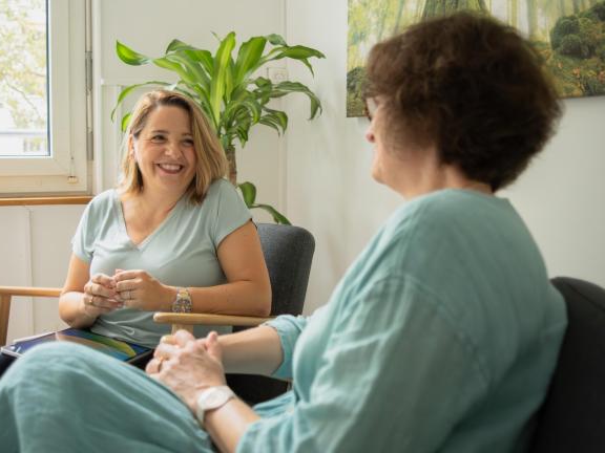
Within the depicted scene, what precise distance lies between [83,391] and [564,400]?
0.67 metres

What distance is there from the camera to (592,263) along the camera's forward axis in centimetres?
167

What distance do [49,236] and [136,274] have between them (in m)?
1.40

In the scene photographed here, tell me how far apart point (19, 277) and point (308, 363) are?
225cm

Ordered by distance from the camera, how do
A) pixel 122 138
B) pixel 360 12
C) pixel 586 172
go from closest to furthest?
1. pixel 586 172
2. pixel 360 12
3. pixel 122 138

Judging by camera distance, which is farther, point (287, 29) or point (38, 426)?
point (287, 29)

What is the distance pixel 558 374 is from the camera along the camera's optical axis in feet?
3.15

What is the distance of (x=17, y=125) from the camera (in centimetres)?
307

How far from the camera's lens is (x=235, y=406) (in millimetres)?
1112

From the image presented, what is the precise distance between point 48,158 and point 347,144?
1.34 m

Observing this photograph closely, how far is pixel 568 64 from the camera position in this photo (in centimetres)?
167

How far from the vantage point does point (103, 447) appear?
1.01m

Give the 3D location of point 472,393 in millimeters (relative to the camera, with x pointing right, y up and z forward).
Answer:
(203, -201, 852)

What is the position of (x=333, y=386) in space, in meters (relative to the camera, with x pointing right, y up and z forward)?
(0.04, -0.20, 0.89)

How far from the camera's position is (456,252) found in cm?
87

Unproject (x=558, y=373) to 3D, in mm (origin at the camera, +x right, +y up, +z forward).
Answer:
(344, -199, 962)

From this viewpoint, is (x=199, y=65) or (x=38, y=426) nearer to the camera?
(x=38, y=426)

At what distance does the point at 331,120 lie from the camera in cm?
295

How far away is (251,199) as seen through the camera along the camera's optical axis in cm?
292

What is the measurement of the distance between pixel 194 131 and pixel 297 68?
4.28 ft

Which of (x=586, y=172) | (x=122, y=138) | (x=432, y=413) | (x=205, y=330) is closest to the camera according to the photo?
(x=432, y=413)

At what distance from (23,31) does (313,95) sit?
1.31m

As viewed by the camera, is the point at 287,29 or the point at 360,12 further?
the point at 287,29
